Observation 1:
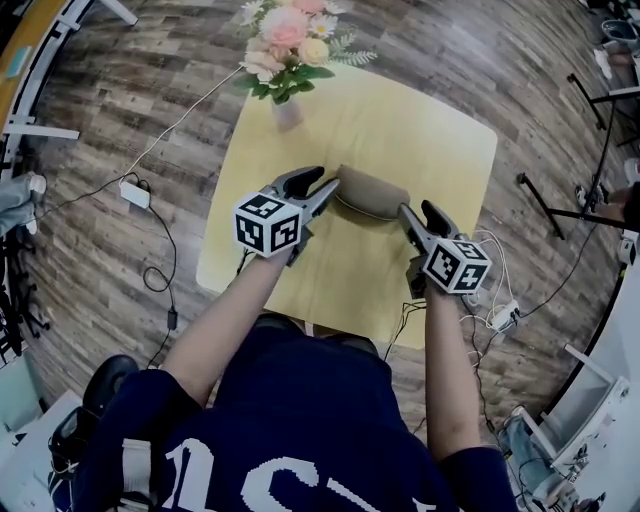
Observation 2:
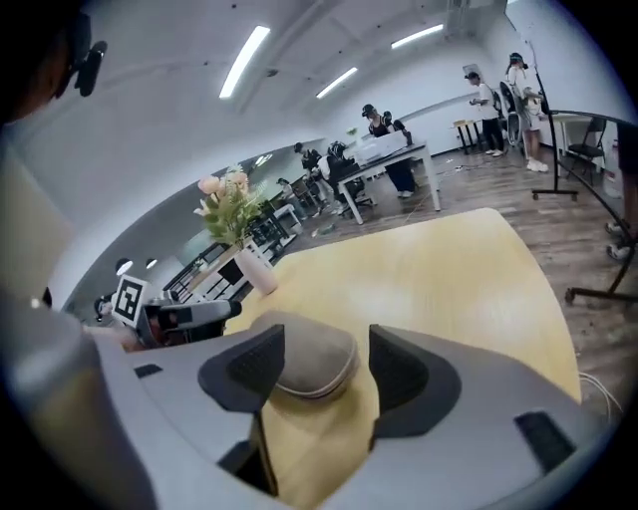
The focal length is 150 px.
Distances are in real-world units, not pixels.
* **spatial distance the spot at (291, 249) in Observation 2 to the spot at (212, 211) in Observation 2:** 2960 mm.
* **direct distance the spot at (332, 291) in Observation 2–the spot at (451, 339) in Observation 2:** 187 mm.
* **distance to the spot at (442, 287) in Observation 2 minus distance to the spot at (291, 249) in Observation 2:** -3061 mm.
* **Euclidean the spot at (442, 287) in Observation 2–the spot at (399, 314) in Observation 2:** 62 mm.
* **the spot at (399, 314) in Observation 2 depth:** 158 mm.
